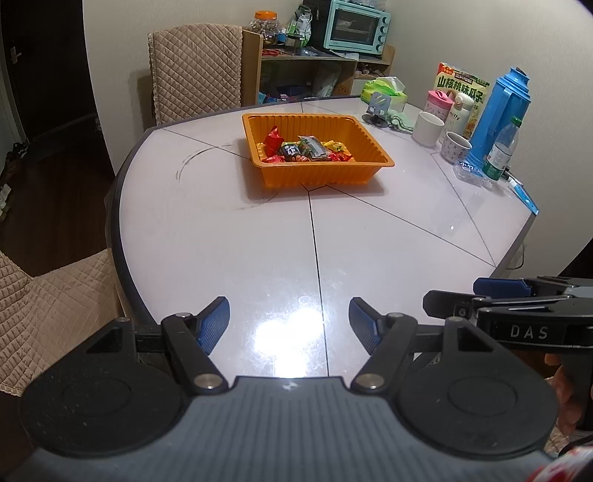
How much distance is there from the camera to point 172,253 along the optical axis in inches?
15.48

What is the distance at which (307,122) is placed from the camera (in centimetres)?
61.1

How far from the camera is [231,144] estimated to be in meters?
0.60

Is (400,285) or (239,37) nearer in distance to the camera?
(400,285)

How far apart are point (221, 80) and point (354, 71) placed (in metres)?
0.74

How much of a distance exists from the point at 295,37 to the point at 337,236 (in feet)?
3.73

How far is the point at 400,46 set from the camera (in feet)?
4.22

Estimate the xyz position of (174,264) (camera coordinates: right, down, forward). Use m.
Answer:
(-0.171, 0.044, 0.381)

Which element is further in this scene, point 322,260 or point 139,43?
point 139,43

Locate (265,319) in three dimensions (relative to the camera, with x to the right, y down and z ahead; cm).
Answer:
(-3.1, 11.0, 34.5)

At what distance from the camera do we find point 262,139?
0.61 metres

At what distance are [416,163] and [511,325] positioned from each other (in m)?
0.64

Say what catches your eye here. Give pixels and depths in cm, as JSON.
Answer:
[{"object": "toaster oven", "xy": [355, 24], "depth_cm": 120.8}, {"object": "blue thermos", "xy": [498, 115], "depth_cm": 55.7}, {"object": "orange tray", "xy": [322, 174], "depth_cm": 50.8}, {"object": "round white table", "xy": [259, 241], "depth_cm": 42.8}, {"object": "snack bag", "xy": [463, 88], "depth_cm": 72.4}]

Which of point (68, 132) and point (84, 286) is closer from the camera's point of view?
point (84, 286)

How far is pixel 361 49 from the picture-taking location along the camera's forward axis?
132.2 cm

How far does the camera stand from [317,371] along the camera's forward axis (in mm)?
308

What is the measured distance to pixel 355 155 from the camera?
615 mm

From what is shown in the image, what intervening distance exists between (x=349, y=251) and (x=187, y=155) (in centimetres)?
39.7
